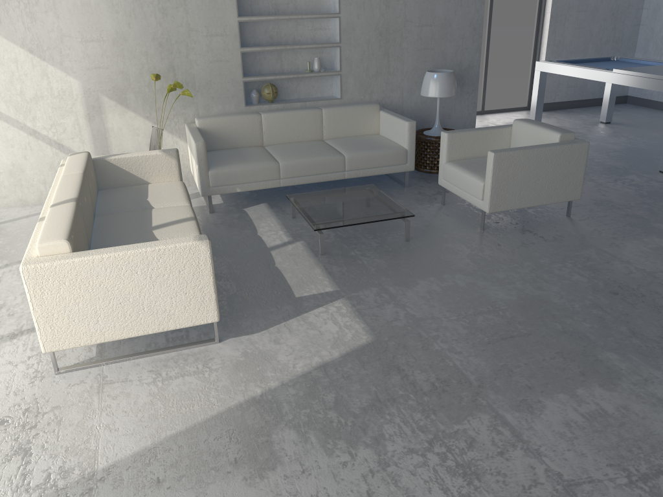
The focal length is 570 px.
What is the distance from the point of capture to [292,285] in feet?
11.4

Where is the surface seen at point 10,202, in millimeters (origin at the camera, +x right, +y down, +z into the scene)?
(-2760, -392, 4930)

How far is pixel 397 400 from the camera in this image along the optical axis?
247 centimetres

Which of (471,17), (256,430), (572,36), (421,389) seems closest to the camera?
(256,430)

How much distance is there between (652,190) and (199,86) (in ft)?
13.2

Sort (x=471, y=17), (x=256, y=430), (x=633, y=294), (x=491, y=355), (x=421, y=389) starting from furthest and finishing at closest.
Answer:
(x=471, y=17) > (x=633, y=294) > (x=491, y=355) > (x=421, y=389) > (x=256, y=430)

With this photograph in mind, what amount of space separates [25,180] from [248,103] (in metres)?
2.05

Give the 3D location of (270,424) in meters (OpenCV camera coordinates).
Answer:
(-0.25, 0.72, 2.36)

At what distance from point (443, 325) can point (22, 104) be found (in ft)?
12.7

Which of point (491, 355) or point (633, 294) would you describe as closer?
point (491, 355)

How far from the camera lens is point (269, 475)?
2102 millimetres

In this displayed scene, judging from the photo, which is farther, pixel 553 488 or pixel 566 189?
pixel 566 189

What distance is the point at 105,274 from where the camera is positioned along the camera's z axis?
100 inches

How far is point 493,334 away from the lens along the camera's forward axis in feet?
9.61

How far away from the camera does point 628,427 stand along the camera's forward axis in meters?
2.29

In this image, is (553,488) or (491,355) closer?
(553,488)

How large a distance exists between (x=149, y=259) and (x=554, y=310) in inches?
83.6

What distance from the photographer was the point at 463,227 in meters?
4.26

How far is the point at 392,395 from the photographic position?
2.50 meters

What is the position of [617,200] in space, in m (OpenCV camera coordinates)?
(2.35, -0.40, 4.71)

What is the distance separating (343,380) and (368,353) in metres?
0.25

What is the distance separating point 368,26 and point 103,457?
14.5 ft

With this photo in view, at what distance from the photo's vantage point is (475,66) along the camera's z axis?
19.1ft
